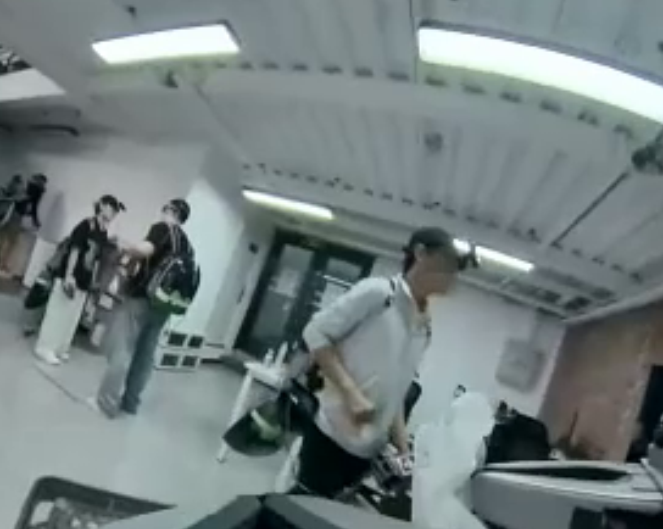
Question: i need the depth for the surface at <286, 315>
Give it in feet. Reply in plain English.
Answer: Its depth is about 16.6 feet.

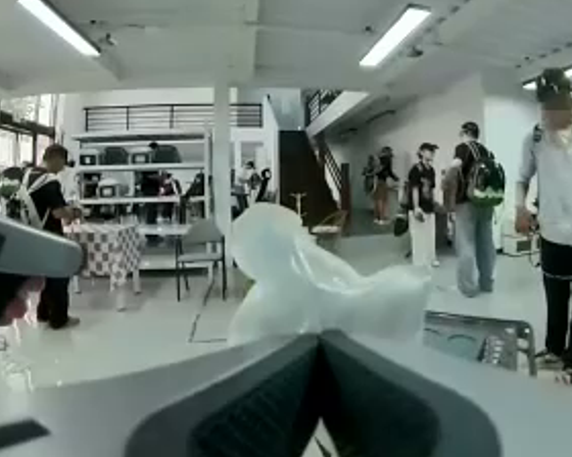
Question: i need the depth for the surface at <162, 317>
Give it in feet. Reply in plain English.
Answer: Its depth is about 9.2 feet.

